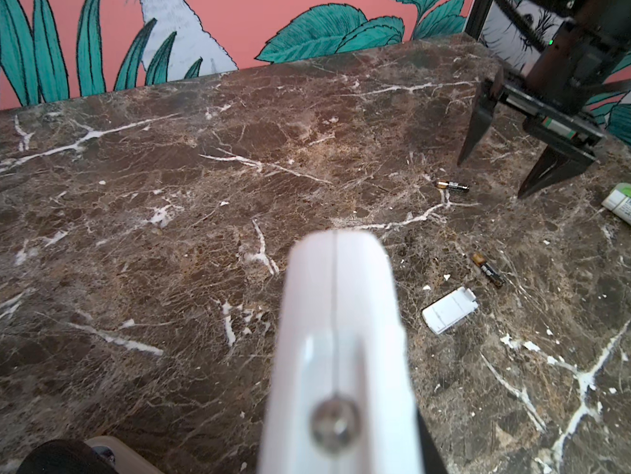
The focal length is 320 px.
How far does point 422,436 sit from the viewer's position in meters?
0.063

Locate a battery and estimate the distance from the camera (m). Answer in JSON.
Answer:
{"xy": [452, 186], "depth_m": 0.410}

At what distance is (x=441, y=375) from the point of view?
27.9 centimetres

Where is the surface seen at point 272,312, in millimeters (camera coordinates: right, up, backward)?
(-38, -65, -312)

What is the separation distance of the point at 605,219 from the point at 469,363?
0.301 m

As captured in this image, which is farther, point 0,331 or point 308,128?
point 308,128

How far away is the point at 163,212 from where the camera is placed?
0.376 metres

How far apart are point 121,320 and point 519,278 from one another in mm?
396

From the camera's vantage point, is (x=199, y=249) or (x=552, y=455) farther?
(x=199, y=249)

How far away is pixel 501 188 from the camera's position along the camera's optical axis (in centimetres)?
41.1

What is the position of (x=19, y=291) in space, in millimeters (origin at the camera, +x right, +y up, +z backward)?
(-254, -44, -323)

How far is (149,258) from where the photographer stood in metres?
0.343

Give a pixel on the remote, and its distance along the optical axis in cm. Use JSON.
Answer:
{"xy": [339, 365], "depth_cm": 6.7}

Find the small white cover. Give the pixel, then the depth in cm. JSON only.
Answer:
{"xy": [448, 310], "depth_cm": 31.0}

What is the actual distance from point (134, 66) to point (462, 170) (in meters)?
0.512

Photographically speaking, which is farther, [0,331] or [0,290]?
[0,290]

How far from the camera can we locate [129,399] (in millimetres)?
274

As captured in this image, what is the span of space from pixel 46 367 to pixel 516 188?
0.528 m

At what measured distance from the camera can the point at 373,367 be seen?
0.066 meters

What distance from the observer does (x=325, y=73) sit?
553mm
